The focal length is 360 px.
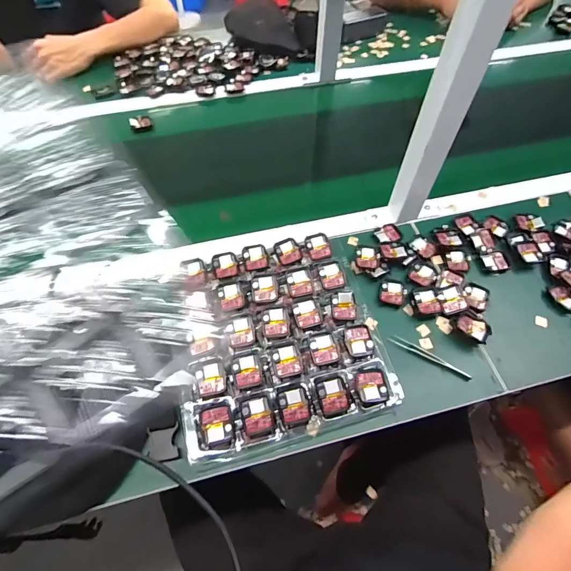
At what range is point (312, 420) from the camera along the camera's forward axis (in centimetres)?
43.1

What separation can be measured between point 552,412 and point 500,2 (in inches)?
36.26

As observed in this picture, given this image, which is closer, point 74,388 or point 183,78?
point 74,388

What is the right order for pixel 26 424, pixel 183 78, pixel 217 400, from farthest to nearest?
1. pixel 183 78
2. pixel 217 400
3. pixel 26 424

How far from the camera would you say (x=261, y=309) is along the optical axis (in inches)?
19.37

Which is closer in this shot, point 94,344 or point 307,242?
point 94,344

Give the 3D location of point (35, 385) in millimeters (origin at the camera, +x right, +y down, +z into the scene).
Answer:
(-140, 56, 199)

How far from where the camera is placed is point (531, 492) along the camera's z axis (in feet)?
3.447

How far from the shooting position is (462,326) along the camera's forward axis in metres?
0.492

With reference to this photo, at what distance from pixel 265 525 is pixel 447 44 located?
2.270ft

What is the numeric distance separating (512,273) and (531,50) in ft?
3.082

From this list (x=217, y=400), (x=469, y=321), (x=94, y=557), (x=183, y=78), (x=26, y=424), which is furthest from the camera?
(x=94, y=557)

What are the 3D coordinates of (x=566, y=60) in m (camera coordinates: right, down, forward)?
(0.746, -0.595, 0.942)

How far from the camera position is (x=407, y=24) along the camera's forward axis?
3.259 ft

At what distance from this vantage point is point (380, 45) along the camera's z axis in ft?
3.055

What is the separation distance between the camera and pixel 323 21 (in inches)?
29.14

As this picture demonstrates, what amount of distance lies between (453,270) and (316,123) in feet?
1.867

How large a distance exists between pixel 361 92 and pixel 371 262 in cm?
52.1

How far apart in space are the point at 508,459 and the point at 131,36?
1603 mm

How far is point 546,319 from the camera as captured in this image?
0.519 metres

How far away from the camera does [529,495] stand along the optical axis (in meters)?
1.047

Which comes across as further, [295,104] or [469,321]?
[295,104]

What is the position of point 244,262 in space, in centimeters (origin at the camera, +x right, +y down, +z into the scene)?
(-6.1, -3.5, 53.7)
